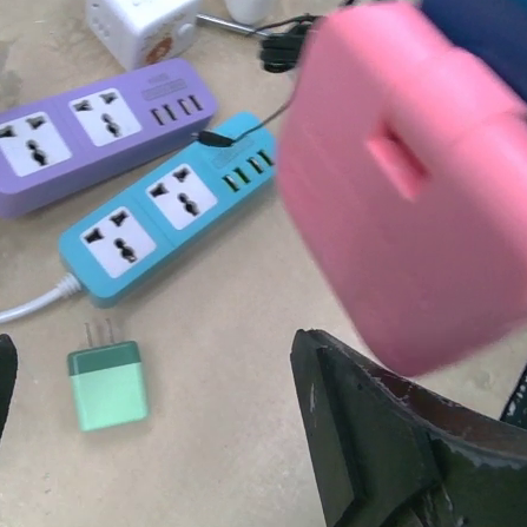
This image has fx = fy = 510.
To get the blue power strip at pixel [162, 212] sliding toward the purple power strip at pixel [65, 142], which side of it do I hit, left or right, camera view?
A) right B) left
A) right
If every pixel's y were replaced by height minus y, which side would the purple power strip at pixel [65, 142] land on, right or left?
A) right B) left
B) left
